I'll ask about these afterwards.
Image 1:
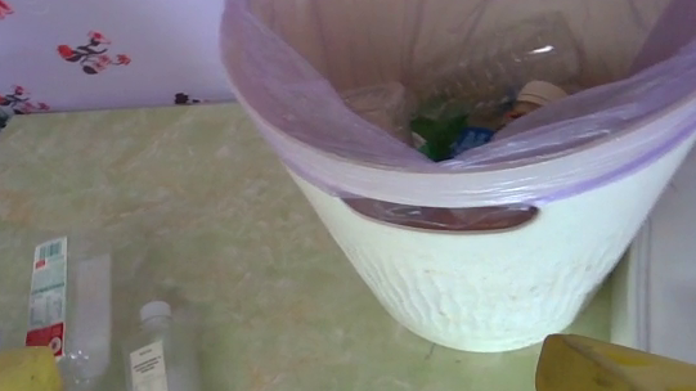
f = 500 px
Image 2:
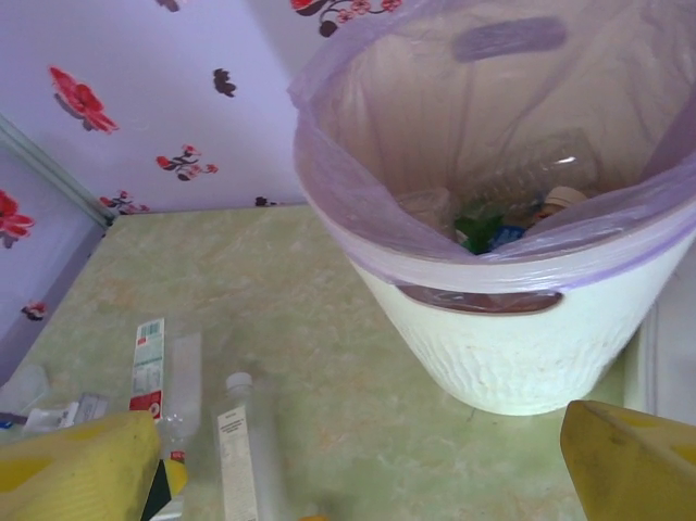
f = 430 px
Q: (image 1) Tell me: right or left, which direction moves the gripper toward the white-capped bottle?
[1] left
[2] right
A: [1]
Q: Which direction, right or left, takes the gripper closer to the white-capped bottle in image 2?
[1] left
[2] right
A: [1]
